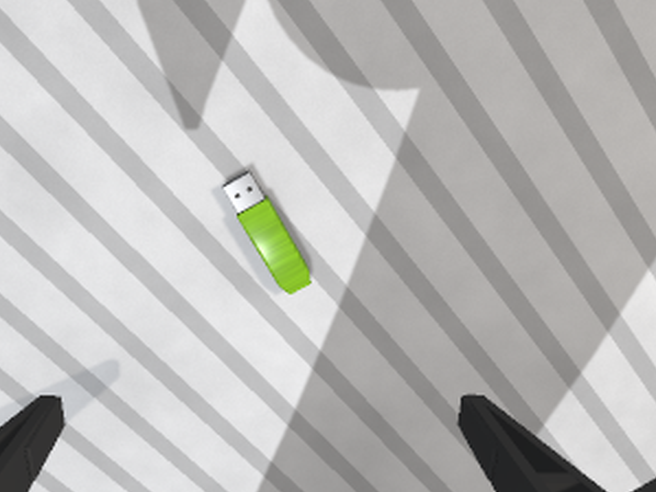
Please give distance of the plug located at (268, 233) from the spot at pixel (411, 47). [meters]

Roughly 0.086 m in a straight line.

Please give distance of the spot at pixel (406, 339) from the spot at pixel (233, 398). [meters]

Roughly 0.083 m in a straight line.

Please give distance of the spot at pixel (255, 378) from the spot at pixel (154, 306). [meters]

Roughly 0.057 m in a straight line.

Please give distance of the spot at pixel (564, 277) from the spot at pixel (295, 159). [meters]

Roughly 0.128 m in a straight line.

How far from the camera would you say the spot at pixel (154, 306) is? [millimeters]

Roughly 216 mm.

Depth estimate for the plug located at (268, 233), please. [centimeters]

Close to 20.5 cm.

